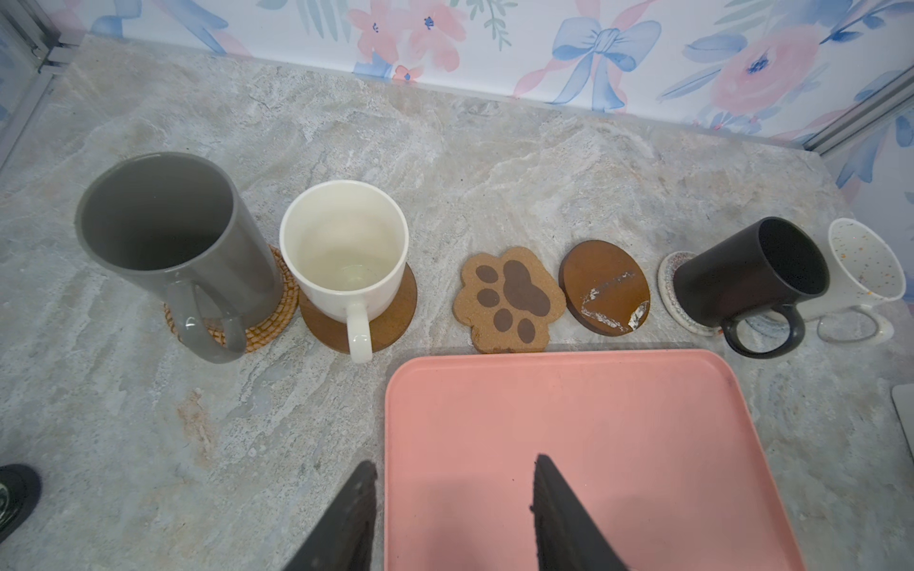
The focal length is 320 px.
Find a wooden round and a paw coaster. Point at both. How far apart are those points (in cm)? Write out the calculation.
Wooden round: pixel (601, 278), depth ≈ 35.6 cm
Paw coaster: pixel (509, 302), depth ≈ 33.0 cm
Difference in the image plane ≈ 11.0 cm
Depth difference = 35.6 - 33.0 = 2.6 cm
Total distance = √(difference in the image plane² + depth difference²) = √(11.0² + 2.6²) = 11.3 cm
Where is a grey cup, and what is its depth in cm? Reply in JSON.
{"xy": [166, 227], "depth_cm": 22.5}
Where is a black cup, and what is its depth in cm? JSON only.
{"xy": [763, 270], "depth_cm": 30.3}
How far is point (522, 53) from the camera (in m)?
0.430
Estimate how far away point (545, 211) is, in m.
0.387
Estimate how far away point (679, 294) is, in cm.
37.2
